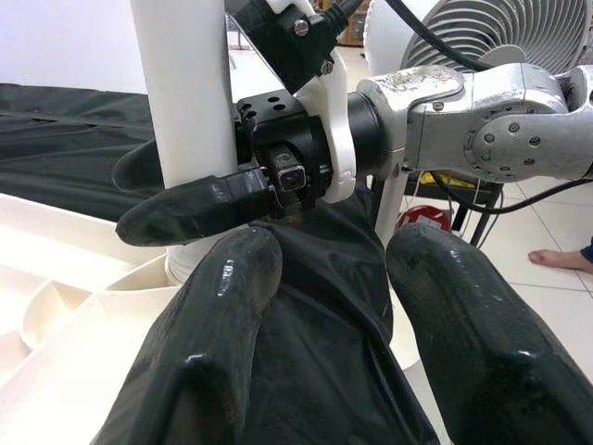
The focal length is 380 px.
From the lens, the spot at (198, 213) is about 16.7 centimeters away.
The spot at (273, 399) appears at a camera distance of 17.3 centimeters.
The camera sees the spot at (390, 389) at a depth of 19.7 centimeters.
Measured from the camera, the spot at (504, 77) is 19.6 centimeters away.
